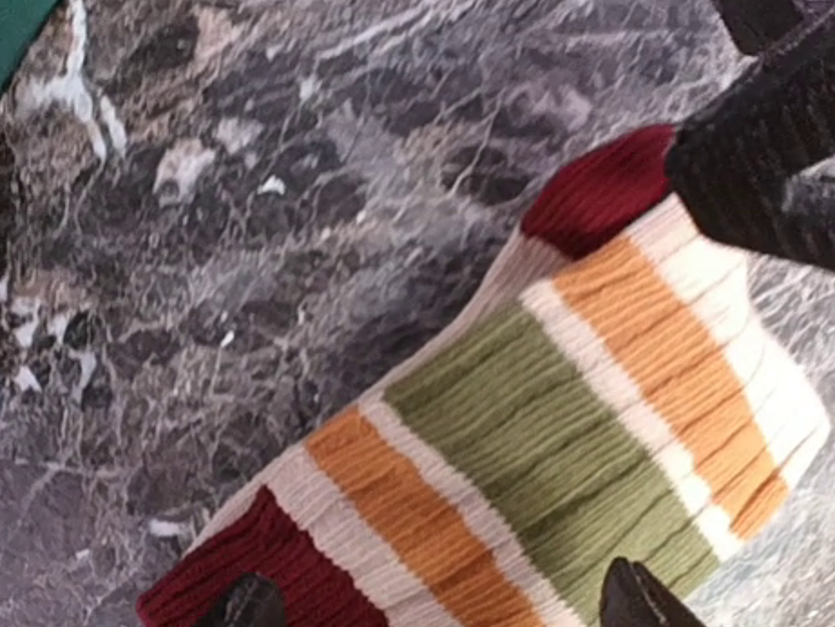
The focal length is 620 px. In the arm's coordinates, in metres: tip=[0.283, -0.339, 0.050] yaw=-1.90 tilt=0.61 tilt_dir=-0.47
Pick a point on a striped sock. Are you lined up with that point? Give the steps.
Striped sock: pixel (611, 408)
Spot straight below the gripper: (430, 559)
Error right in the image ≈ 0.032 m
Error up in the image ≈ 0.029 m
Image right, in the arm's axes = (cos(yaw), sin(yaw)) = (cos(-1.90), sin(-1.90)) = (-0.323, -0.946)
Image up, in the arm's axes = (-sin(yaw), cos(yaw)) = (0.946, -0.323)
Move = error right × image right + error up × image up = 0.032 × (-0.323, -0.946) + 0.029 × (0.946, -0.323) = (0.017, -0.040) m
Target = tip + move = (0.283, -0.339) + (0.017, -0.040) = (0.300, -0.379) m
Distance to move = √(0.017² + (-0.040)²) = 0.043 m
Lined up (within 0.02 m)? 0.043 ≥ 0.02, so no
